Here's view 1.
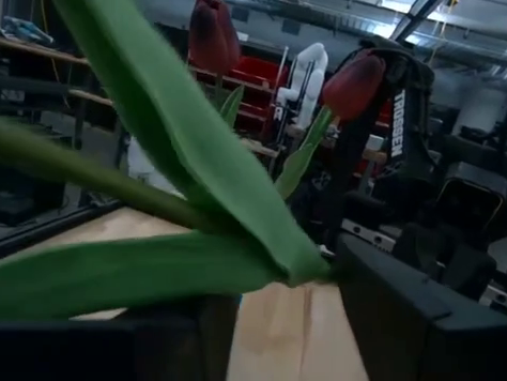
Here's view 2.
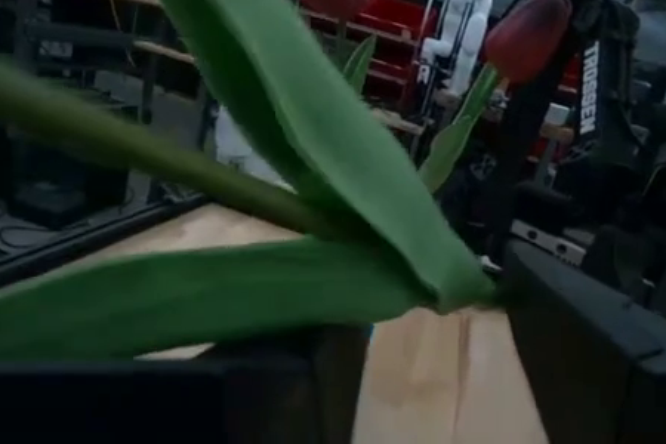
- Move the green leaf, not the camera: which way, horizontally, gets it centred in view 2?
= right
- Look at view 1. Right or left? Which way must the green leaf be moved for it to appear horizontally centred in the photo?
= right
